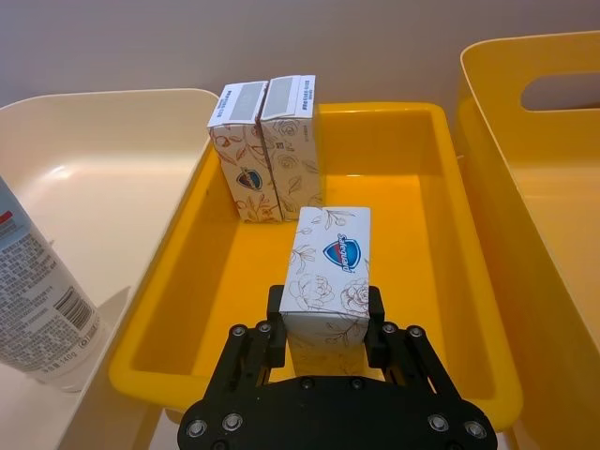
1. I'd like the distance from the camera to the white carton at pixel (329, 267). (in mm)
157
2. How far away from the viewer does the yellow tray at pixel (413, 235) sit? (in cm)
29.4
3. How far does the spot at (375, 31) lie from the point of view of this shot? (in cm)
28.8
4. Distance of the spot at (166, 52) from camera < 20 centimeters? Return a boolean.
false
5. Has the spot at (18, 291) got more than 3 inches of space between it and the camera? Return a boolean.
true
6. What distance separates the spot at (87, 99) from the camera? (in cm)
35.9
